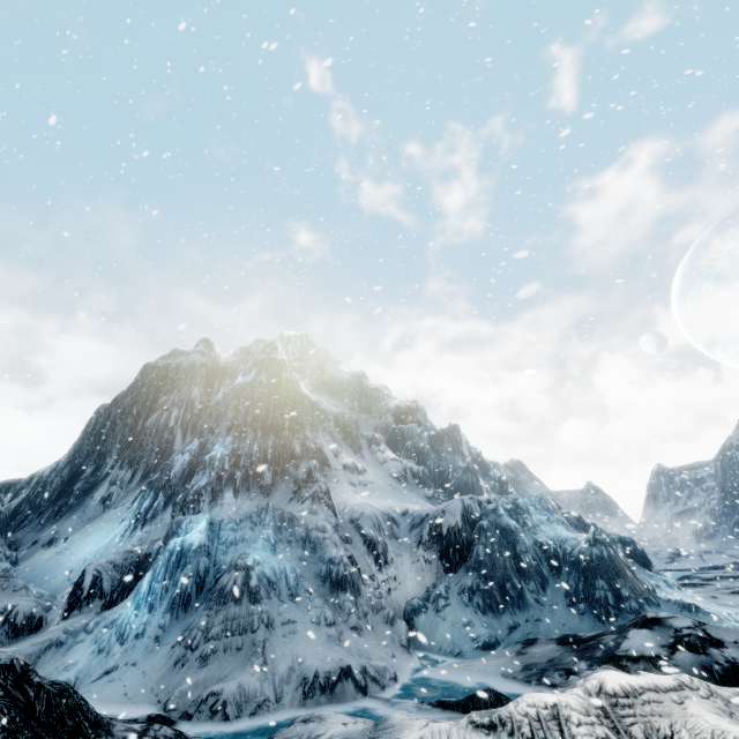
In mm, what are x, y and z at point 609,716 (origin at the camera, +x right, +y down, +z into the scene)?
(2118, 3067, 3266)

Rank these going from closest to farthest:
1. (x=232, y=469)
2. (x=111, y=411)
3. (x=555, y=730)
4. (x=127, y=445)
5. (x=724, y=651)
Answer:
(x=555, y=730)
(x=724, y=651)
(x=232, y=469)
(x=127, y=445)
(x=111, y=411)

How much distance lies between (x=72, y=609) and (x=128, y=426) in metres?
21.6

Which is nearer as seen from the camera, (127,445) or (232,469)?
(232,469)

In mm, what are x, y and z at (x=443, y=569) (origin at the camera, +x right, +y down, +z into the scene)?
(3005, 8082, 14906)

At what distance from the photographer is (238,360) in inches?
1689

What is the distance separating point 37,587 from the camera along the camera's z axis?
18.1 meters

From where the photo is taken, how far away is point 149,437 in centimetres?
3086

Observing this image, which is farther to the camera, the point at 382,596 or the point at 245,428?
the point at 245,428

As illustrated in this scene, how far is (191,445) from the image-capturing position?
2459 centimetres

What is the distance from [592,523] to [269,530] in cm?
1524

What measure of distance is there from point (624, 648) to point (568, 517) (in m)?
9.91

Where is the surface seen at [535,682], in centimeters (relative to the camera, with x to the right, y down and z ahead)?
(379, 717, 845)

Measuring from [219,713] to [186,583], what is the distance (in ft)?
15.4

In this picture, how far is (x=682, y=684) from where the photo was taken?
355cm

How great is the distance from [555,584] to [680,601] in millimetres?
3595

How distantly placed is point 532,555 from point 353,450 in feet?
60.8

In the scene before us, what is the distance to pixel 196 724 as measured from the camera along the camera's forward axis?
709 cm

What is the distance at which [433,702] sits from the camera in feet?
24.7

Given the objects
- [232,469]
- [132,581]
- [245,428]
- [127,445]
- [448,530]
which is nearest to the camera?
[132,581]

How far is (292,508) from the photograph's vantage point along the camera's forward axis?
17297mm

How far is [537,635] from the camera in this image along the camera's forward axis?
11.7m

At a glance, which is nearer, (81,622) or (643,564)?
(81,622)
